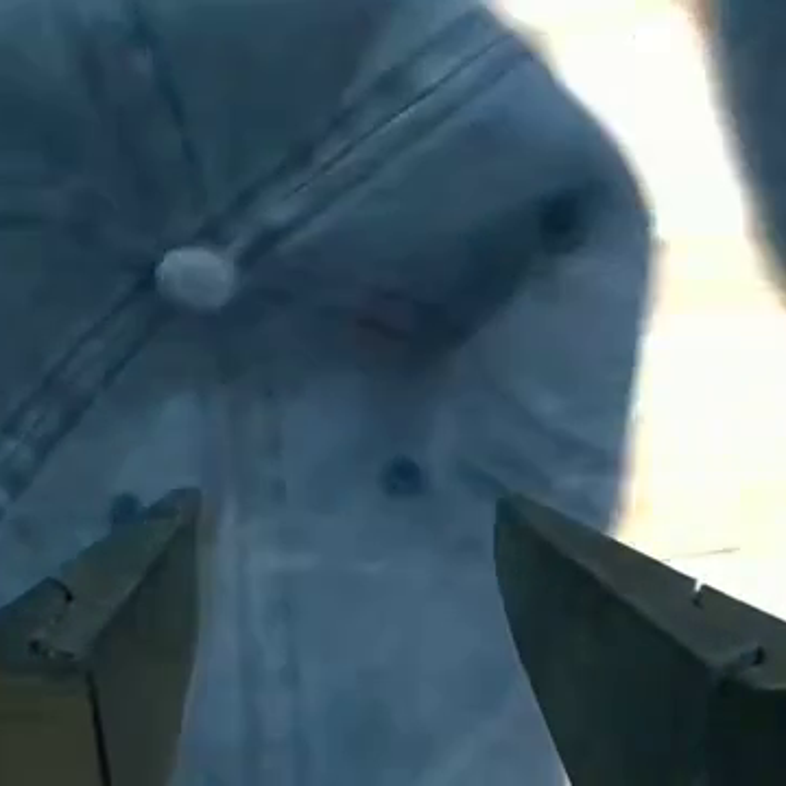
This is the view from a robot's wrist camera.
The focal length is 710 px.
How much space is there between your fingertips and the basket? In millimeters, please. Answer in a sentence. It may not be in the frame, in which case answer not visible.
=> not visible
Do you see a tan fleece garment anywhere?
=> no
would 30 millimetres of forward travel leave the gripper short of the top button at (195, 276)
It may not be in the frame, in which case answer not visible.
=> yes
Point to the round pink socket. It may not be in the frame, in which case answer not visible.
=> not visible
